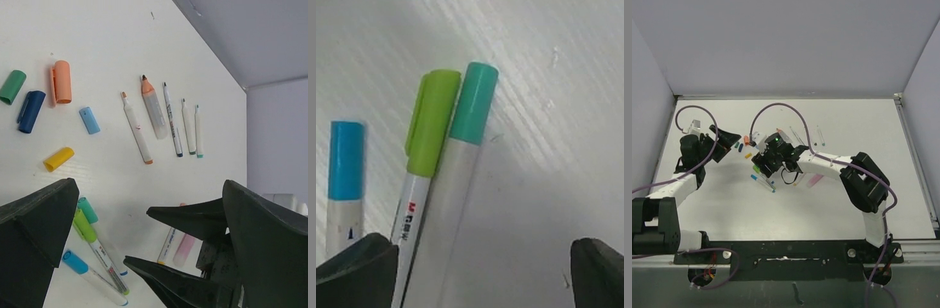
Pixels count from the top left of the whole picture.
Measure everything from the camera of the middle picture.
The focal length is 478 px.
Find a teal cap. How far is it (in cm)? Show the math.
Pixel: (474, 102)
Endpoints: (464, 141), (485, 64)
Apparent size = √((485 - 464)² + (141 - 64)²) = 80 px
Actual size ≈ 3.0 cm
Distance from the camera = focal length · actual size / apparent size = 478 · 3.0 / 80 = 17.9 cm
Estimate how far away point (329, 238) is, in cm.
18.5
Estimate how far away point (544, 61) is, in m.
0.188
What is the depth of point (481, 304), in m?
0.196
